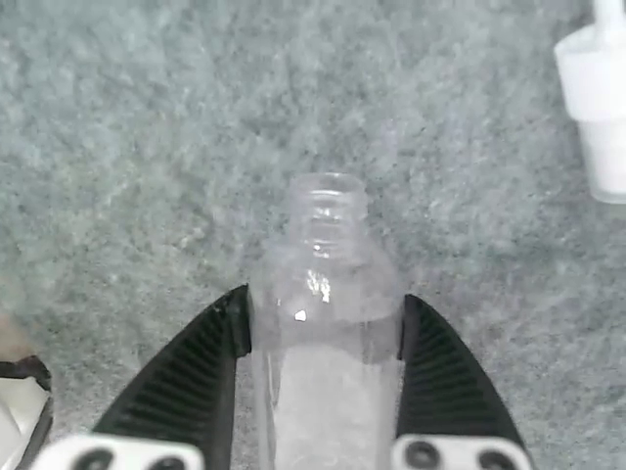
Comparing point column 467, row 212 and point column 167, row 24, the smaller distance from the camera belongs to point column 167, row 24.
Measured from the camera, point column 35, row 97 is 12.2 centimeters away.
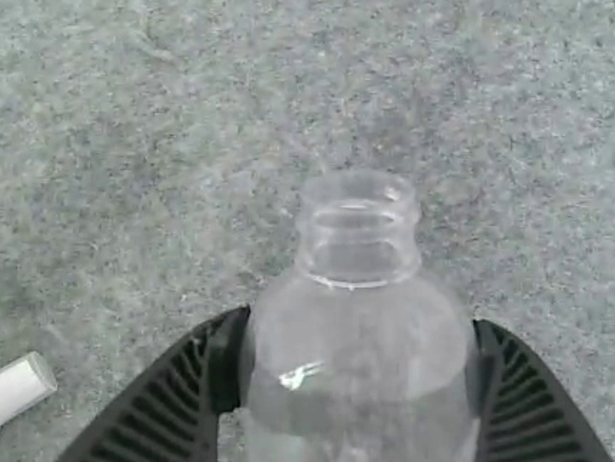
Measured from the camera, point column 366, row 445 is 12.0 centimeters away.
